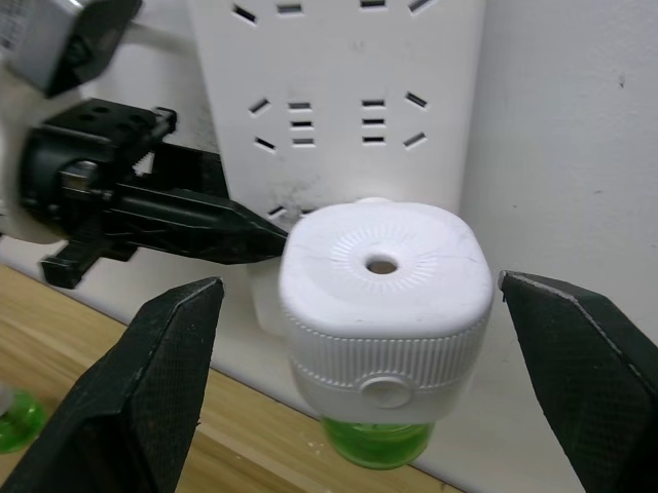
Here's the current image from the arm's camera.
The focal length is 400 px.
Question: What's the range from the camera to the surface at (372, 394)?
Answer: About 10.1 cm.

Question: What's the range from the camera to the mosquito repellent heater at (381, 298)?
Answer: About 9.6 cm.

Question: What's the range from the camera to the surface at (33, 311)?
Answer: About 46.0 cm.

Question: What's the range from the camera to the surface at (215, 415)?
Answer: About 36.5 cm.

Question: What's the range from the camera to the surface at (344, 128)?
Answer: About 13.1 cm.

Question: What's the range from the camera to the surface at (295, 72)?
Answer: About 12.3 cm.

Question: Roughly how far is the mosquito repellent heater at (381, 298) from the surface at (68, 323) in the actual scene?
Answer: About 47.2 cm.

